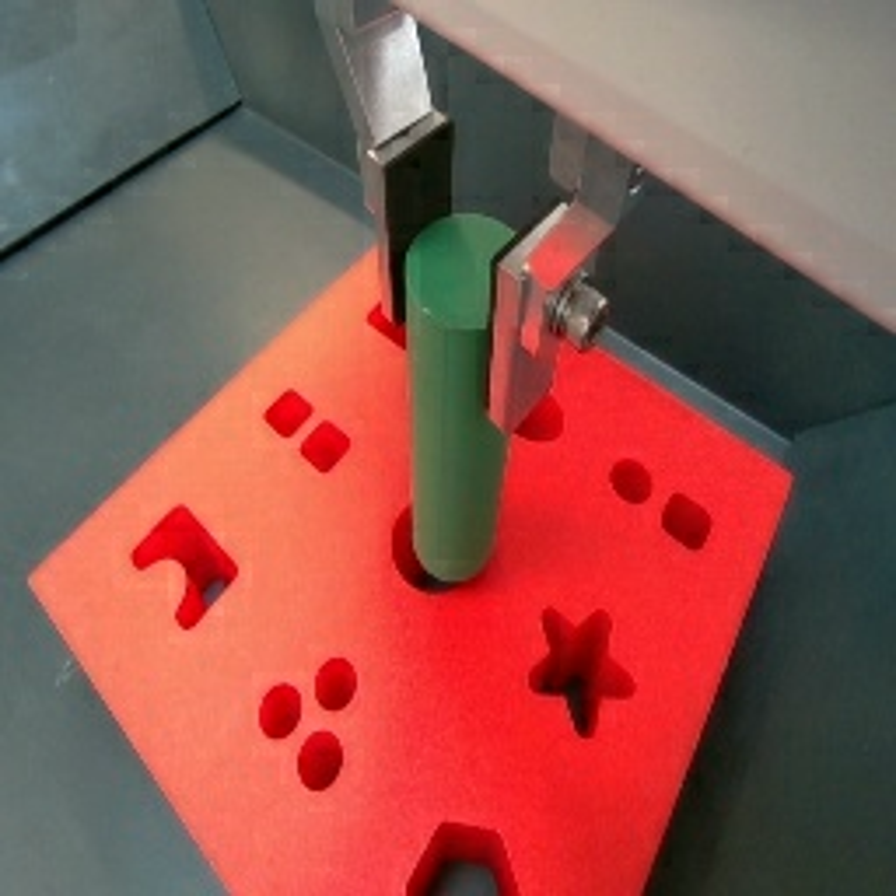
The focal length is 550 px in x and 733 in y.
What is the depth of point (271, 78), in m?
0.457
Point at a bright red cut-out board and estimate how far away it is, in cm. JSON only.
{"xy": [327, 722], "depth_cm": 18.9}
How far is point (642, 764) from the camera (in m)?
0.181
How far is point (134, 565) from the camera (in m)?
0.221
